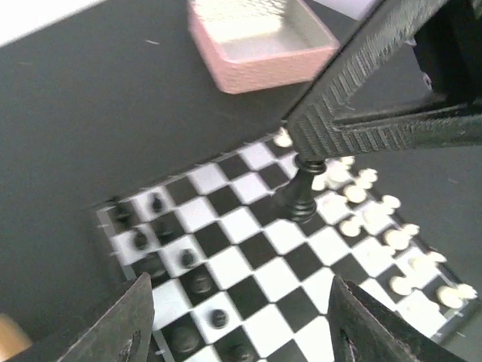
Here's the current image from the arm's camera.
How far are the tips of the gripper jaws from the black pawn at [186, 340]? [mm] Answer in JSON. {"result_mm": 186}
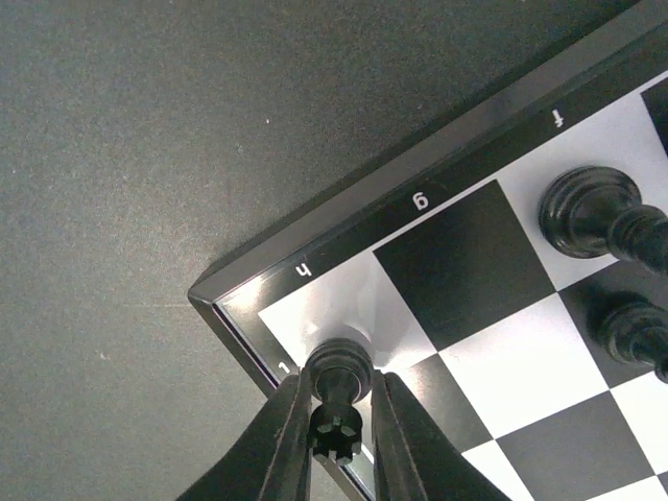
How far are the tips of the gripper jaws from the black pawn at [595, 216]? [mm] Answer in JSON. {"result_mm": 65}
